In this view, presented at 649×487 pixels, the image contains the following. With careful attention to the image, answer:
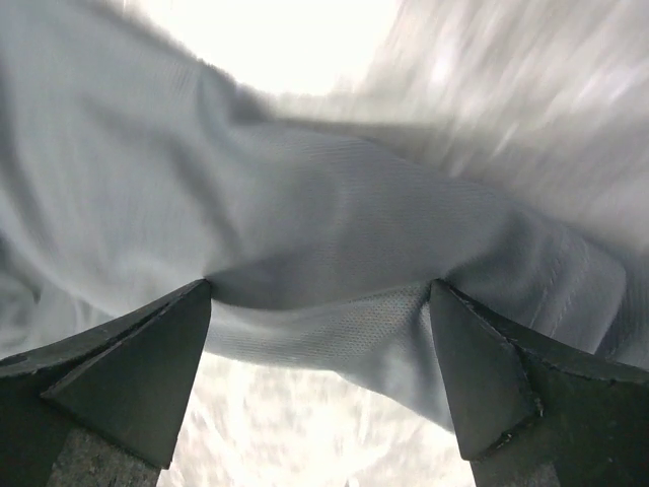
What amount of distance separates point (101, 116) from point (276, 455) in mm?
215

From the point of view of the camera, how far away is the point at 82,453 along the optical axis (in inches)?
2.96

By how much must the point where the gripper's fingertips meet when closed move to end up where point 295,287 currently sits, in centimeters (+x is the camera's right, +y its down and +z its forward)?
(-0.9, -0.1, 0.0)

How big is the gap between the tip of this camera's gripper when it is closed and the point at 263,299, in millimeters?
22

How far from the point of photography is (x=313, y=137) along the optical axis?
0.14 m

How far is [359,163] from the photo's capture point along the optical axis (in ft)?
0.43

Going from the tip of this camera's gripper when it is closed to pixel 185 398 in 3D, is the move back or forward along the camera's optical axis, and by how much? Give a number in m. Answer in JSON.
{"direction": "back", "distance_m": 0.024}

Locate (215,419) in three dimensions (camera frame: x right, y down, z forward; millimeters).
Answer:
(-76, 115, 257)

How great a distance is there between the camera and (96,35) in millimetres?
149

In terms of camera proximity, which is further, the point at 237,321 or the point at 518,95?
the point at 237,321

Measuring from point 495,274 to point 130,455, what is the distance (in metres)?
0.11

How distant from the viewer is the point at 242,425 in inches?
9.79

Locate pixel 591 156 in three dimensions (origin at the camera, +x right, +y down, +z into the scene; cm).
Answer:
(7.6, -2.5, 11.6)

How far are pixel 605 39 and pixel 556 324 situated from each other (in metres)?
0.08

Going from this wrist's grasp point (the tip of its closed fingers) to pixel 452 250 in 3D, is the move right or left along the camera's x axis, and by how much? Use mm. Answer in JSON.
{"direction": "right", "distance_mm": 45}

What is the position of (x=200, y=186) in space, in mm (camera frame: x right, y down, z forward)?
(-51, -22, 154)

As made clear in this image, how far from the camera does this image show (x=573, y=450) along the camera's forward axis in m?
0.06

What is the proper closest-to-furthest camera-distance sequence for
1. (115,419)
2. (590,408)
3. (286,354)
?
(590,408), (115,419), (286,354)

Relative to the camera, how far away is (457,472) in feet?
0.65

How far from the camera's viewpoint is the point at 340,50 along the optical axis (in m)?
0.13

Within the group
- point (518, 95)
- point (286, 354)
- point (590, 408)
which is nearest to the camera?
point (590, 408)

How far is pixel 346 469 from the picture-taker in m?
0.23

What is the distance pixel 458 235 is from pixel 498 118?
38mm

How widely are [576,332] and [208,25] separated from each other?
16.2 centimetres

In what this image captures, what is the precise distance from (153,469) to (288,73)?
0.13 metres

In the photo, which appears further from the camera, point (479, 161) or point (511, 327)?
point (479, 161)
